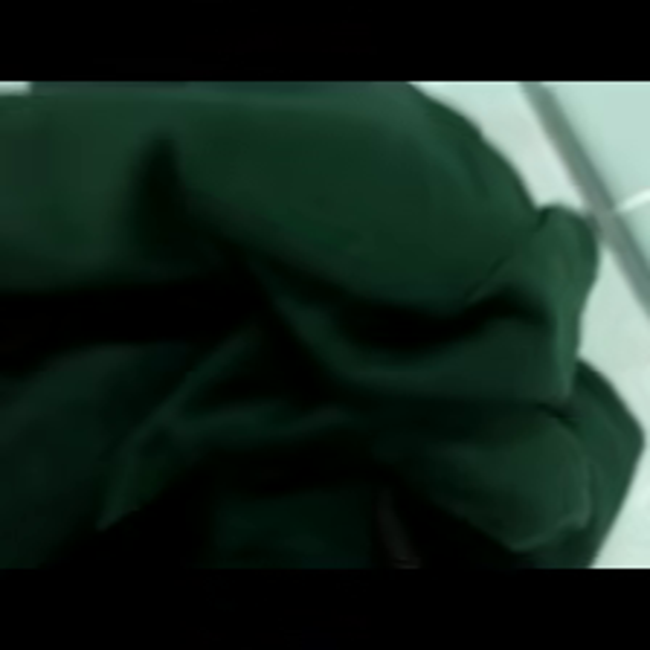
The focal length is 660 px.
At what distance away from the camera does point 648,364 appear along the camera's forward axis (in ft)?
0.783
